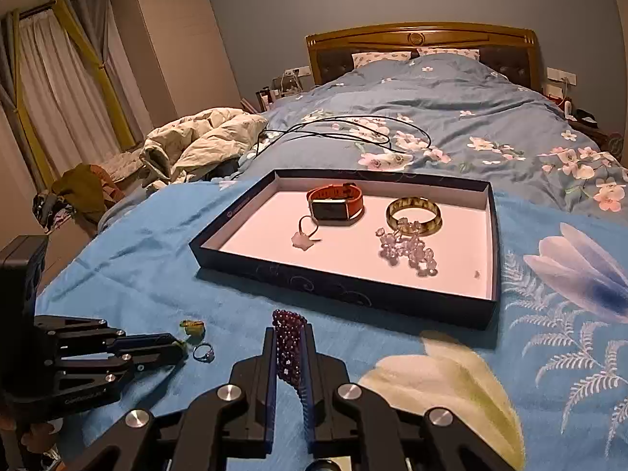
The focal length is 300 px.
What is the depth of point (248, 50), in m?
2.318
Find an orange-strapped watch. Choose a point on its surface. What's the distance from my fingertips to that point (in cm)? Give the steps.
Where the fingertips would meet: pixel (288, 345), depth ≈ 12.9 cm
Orange-strapped watch: pixel (333, 202), depth ≈ 31.9 cm
Ahead = object depth - fingertip depth = 31.9 - 12.9 = 19.0 cm
Right of the fingertips ≈ 5.1 cm
Down from the fingertips ≈ -10.4 cm
Total distance = √(ahead² + right² + down²) = √(19.0² + 5.1² + (-10.4)²) = 22.3 cm
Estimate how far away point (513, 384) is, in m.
0.141
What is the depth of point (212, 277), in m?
0.312
